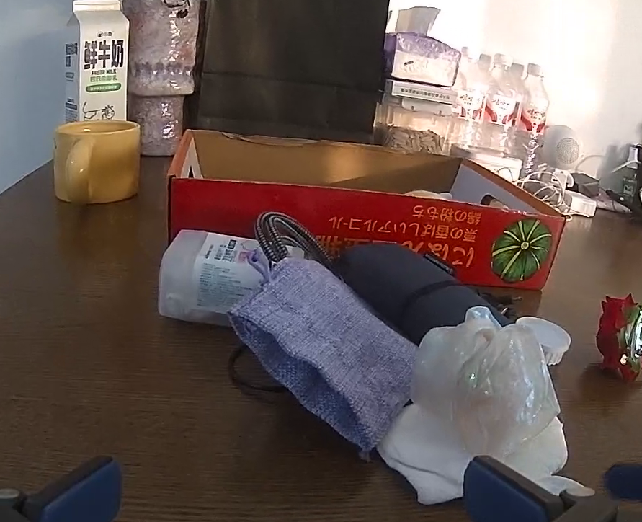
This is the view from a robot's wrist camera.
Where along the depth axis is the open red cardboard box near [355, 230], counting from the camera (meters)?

Estimated at 0.404 m.

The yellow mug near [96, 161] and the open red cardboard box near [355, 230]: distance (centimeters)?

About 28.0 cm apart.

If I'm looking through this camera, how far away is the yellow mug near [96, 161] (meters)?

It's roughly 0.503 m from the lens.

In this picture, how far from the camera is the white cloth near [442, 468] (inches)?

About 8.5 in.

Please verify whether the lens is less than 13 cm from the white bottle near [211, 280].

No

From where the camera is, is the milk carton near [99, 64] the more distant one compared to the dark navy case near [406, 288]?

Yes

